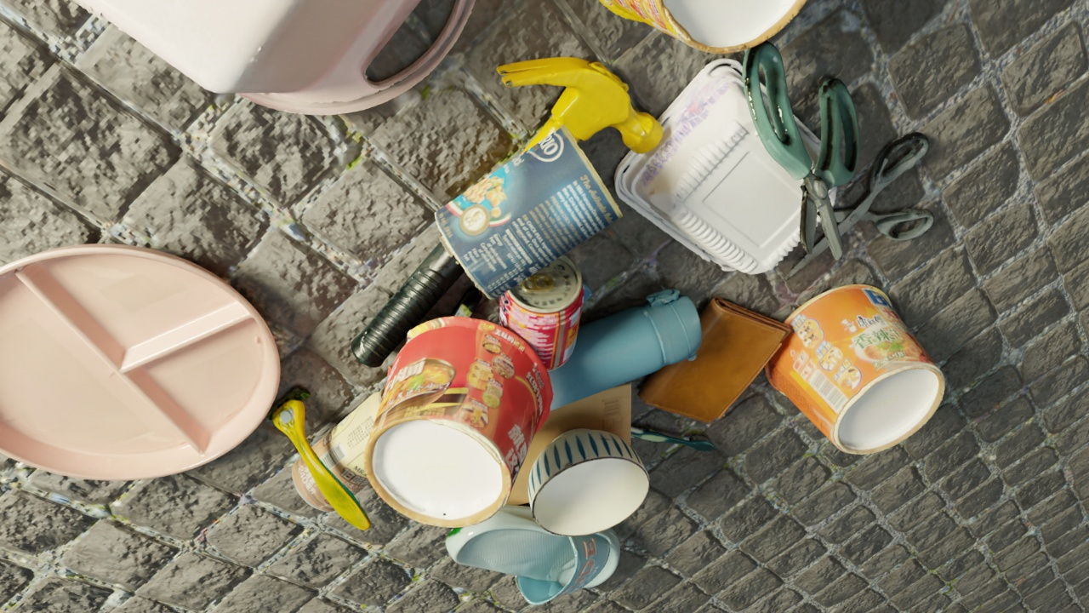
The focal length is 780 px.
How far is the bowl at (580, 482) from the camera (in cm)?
76.0
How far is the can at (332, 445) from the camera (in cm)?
69.3
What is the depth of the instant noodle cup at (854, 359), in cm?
78.9
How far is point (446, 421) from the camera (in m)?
0.544
